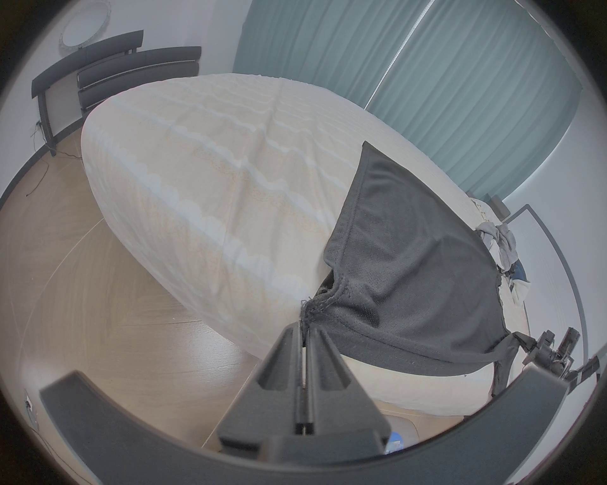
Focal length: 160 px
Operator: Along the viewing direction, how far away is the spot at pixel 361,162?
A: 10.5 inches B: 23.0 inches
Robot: A
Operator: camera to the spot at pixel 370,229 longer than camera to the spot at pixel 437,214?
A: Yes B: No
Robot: B
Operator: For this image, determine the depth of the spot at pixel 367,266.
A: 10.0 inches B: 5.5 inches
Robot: B
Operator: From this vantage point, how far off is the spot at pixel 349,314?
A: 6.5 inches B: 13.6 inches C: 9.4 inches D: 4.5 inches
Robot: D
